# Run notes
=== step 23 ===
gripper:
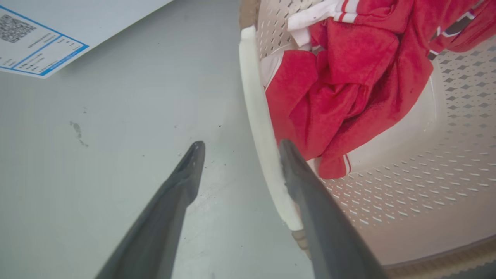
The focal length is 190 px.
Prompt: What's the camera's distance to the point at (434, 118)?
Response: Somewhere near 25.7 centimetres.

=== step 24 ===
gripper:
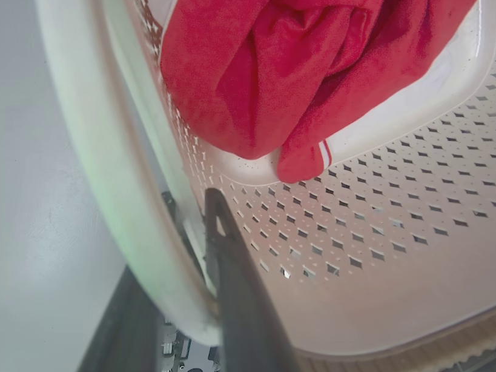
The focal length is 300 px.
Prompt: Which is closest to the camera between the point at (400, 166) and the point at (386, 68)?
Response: The nearer one is the point at (386, 68).

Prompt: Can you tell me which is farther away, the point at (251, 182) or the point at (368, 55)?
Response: The point at (251, 182) lies farther out.

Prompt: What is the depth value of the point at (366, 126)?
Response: About 30.9 centimetres from the camera.

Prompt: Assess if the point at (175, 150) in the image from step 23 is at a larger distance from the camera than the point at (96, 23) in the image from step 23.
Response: yes

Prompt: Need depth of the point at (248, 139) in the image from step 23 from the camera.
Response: Approximately 28.4 centimetres.

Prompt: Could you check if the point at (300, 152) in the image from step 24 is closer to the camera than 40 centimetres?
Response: yes

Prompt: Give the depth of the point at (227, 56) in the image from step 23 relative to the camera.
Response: About 27.6 centimetres from the camera.

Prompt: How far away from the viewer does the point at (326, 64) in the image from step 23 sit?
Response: I'd estimate 22.0 centimetres.

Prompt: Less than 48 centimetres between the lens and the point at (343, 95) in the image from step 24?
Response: yes

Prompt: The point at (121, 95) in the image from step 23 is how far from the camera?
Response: The point at (121, 95) in the image from step 23 sits about 28.5 centimetres away.

